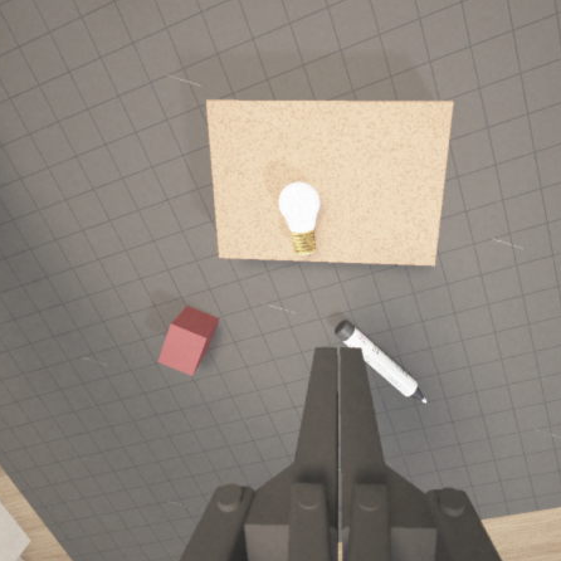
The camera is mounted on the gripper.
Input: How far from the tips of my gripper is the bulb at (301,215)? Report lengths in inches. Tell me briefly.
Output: The distance separating the bulb at (301,215) from the fingertips is 5.4 inches.
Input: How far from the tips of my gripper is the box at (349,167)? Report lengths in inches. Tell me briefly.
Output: The distance separating the box at (349,167) from the fingertips is 6.6 inches.
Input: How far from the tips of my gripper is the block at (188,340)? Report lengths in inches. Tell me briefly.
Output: The distance separating the block at (188,340) from the fingertips is 9.7 inches.
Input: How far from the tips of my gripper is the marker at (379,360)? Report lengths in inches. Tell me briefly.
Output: The distance separating the marker at (379,360) from the fingertips is 9.2 inches.
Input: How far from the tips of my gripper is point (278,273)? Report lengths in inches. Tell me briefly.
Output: The distance separating point (278,273) from the fingertips is 8.8 inches.
